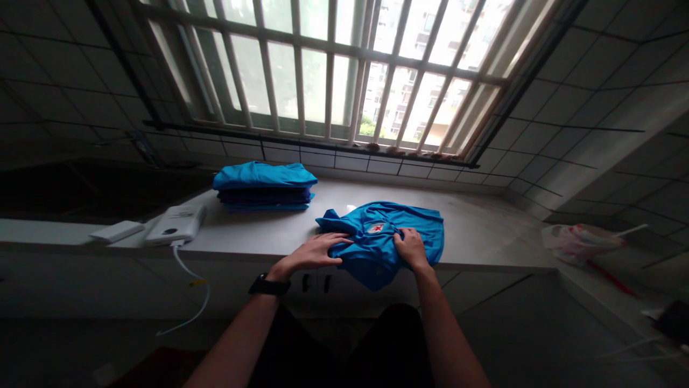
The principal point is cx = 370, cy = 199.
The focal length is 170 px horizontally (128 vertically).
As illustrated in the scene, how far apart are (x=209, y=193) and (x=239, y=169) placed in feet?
0.512

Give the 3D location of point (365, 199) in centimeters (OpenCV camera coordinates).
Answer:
(-2.3, 0.2, 78.0)

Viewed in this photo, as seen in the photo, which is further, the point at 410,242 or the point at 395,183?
the point at 395,183

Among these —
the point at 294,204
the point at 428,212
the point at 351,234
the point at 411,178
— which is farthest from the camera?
the point at 411,178

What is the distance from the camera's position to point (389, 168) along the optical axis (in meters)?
0.795

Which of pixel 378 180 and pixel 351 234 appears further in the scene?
pixel 378 180

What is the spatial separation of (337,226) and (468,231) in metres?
0.428

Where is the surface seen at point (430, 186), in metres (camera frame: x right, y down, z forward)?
(0.317, -0.090, 0.889)

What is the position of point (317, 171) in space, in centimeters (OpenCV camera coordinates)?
(-25.3, -17.4, 80.7)

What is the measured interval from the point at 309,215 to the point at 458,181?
2.494ft

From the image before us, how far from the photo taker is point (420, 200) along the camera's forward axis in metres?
0.737

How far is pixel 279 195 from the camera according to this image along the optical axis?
0.495 meters

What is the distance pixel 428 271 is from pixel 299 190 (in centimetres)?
43.1

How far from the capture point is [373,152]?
73.6 cm

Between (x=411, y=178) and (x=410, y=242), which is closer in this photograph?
(x=410, y=242)

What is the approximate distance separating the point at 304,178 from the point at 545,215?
3.186 ft

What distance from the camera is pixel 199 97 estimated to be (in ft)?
1.941

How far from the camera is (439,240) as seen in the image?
0.489m

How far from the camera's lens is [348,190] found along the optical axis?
80.3 cm

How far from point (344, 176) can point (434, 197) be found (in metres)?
0.448

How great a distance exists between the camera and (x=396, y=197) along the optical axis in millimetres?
763

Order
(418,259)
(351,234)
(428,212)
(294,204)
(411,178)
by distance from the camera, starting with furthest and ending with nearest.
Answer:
(411,178)
(428,212)
(294,204)
(351,234)
(418,259)

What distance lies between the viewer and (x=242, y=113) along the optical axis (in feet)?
2.084
